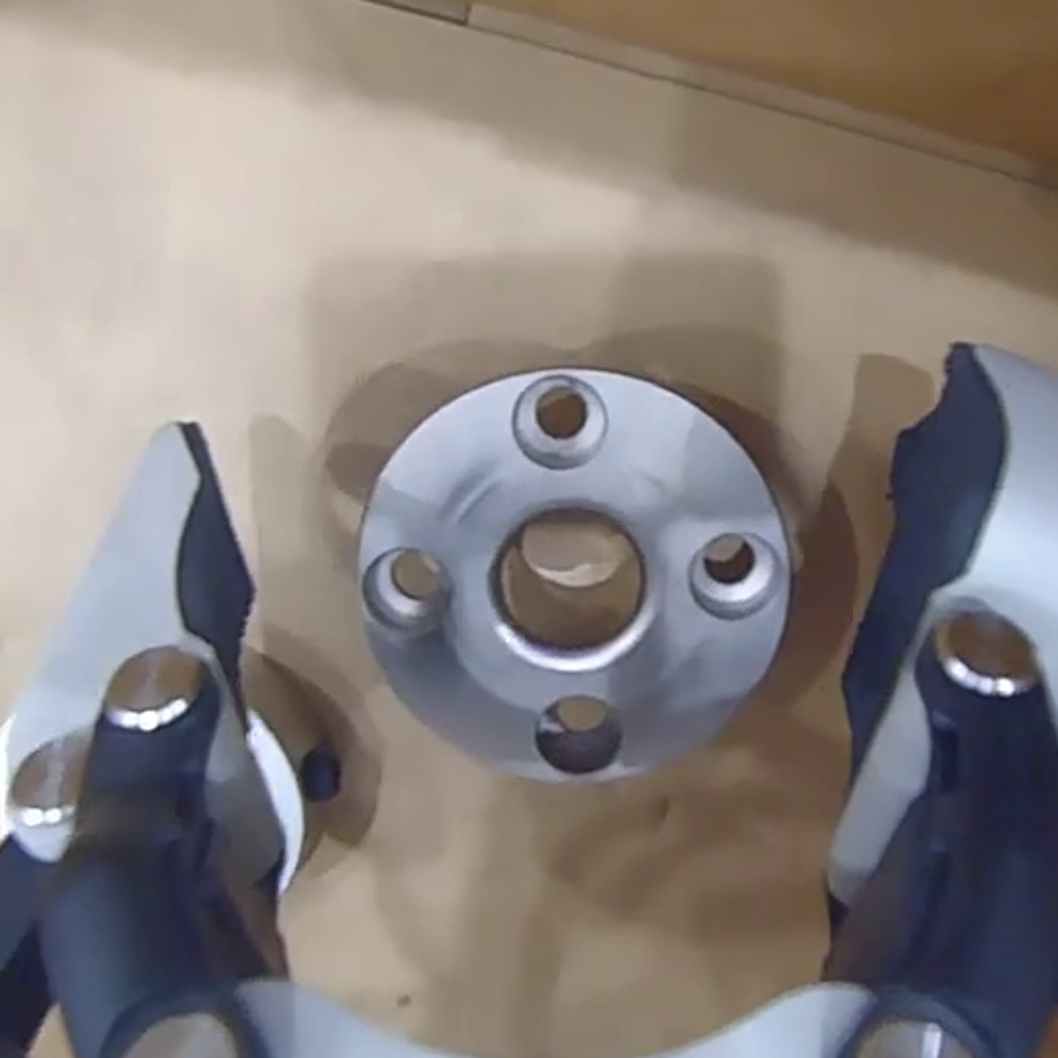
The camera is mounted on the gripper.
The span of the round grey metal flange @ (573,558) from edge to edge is 0.054 m.
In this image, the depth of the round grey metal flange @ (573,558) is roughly 0.135 m.
